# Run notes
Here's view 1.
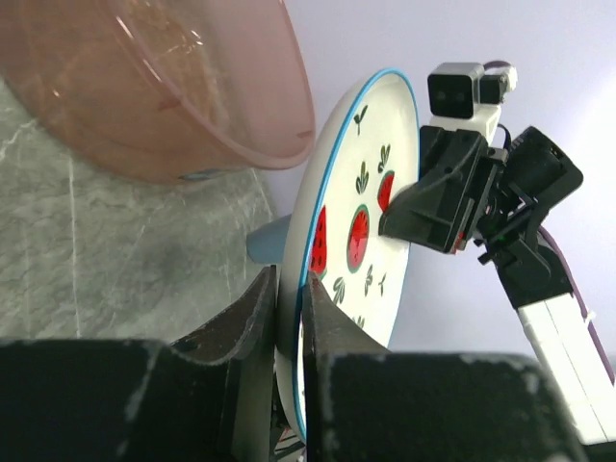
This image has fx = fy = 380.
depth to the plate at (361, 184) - 22.1 cm
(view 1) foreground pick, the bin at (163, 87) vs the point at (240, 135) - the bin at (163, 87)
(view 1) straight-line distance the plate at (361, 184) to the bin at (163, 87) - 16.4 cm
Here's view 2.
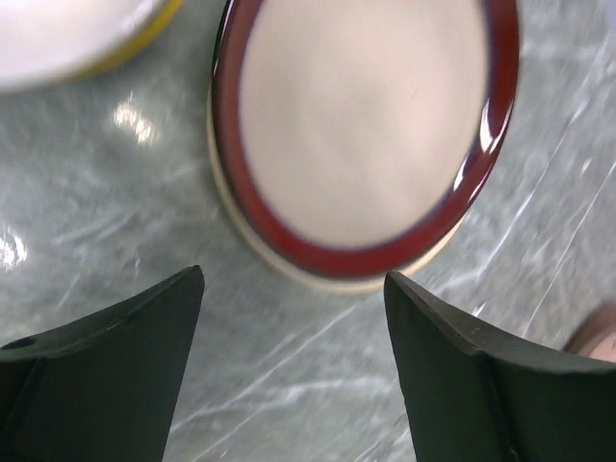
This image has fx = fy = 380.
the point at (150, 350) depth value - 10.3 cm
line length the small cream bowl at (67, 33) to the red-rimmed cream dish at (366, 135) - 17.4 cm
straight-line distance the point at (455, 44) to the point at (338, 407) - 26.6 cm
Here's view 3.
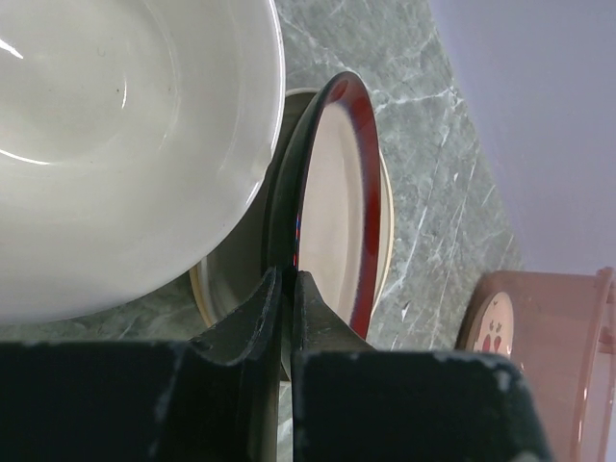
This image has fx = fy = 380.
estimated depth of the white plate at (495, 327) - 55.9 cm
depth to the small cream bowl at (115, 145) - 13.2 cm
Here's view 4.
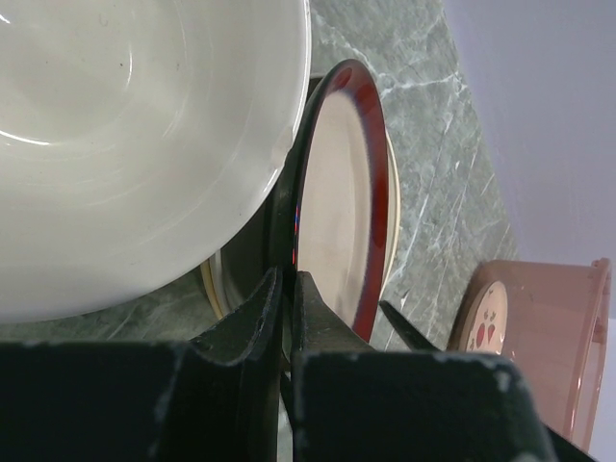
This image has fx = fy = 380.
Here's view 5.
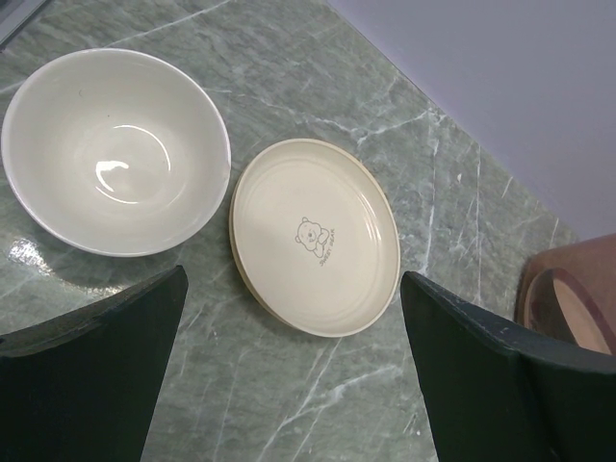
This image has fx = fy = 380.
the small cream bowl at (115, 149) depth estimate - 25.4 cm
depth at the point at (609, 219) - 68.0 cm
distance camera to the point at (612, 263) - 47.6 cm
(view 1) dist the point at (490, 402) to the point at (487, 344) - 79.3 cm
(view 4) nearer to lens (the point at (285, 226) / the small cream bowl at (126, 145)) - the small cream bowl at (126, 145)
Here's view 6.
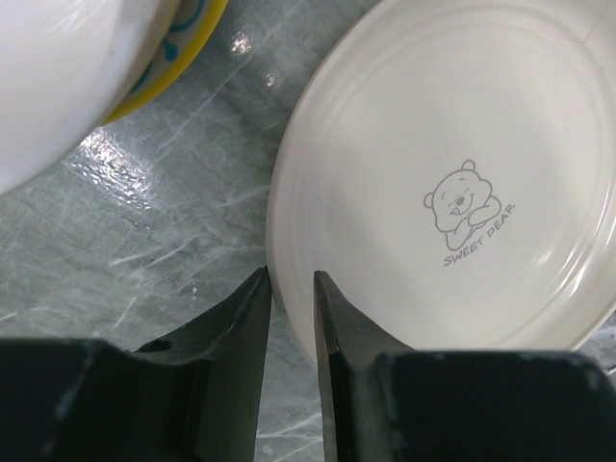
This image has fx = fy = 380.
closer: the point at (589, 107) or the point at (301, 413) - the point at (589, 107)
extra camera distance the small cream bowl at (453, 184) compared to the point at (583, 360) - 14.2 cm
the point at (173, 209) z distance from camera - 16.7 cm
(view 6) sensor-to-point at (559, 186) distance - 18.6 cm
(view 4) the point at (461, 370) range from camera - 3.3 cm
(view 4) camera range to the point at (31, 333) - 16.7 cm
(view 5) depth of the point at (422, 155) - 53.2 cm
